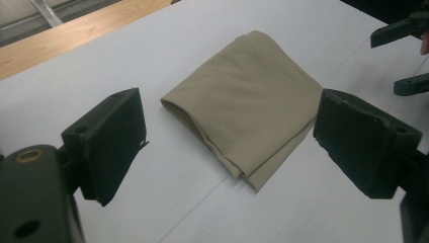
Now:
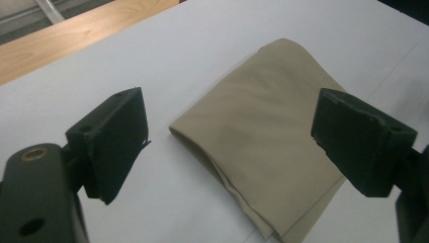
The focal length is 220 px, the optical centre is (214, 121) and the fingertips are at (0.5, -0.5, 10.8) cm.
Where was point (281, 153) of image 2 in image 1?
[251, 117]
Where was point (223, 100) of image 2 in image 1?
[205, 78]
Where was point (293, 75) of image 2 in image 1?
[262, 59]
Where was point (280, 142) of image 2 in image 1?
[251, 109]
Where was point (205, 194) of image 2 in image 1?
[189, 150]
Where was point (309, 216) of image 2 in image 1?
[271, 161]
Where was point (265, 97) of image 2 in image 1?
[239, 76]
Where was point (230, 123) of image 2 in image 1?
[211, 95]
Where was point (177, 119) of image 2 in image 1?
[168, 93]
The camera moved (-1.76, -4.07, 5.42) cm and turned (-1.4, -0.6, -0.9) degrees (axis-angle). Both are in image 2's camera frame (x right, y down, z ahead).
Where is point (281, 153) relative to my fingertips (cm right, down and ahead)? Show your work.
Same point in image 1: (251, 117)
Lens distortion: small
Corrected for the turn = (251, 117) rotated by (1.4, 0.6, 0.9) degrees = (254, 112)
Disparity in y = 112 - 153 = -41 px
Pixels from centre = 112 - 121 = -9 px
Depth = (focal length * move down - pixels from centre * move ahead) / disparity = (220 * (-4.07) - (-9) * 5.42) / (-41) = (-895.4 - (-48.78)) / (-41) = -846.62 / (-41) = 20.6 cm
Right of the camera = (x - centre x) * depth / focal length = (281 - 214) * 20.6 / 220 = 6.3 cm
Down from the camera = (y - centre y) * depth / focal length = (153 - 121) * 20.6 / 220 = 3.0 cm
Offset = (right, down, depth) - fingertips = (6.3, 3.0, 20.6) - (0.5, -0.5, 10.8) = (5.8, 3.5, 9.8) cm
Between the fingers? no
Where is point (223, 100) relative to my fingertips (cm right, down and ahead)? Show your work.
Same point in image 1: (205, 78)
Lens distortion: small
Corrected for the turn = (205, 78) rotated by (1.4, 0.6, 0.9) degrees = (208, 72)
Disparity in y = 72 - 100 = -28 px
Pixels from centre = 72 - 121 = -49 px
Depth = (focal length * move down - pixels from centre * move ahead) / disparity = (220 * (-4.07) - (-49) * 5.42) / (-28) = (-895.4 - (-265.58)) / (-28) = -629.82 / (-28) = 22.5 cm
Right of the camera = (x - centre x) * depth / focal length = (223 - 214) * 22.5 / 220 = 0.9 cm
Down from the camera = (y - centre y) * depth / focal length = (100 - 121) * 22.5 / 220 = -2.1 cm
Offset = (right, down, depth) - fingertips = (0.9, -2.1, 22.5) - (0.5, -0.5, 10.8) = (0.4, -1.6, 11.7) cm
Between the fingers? no
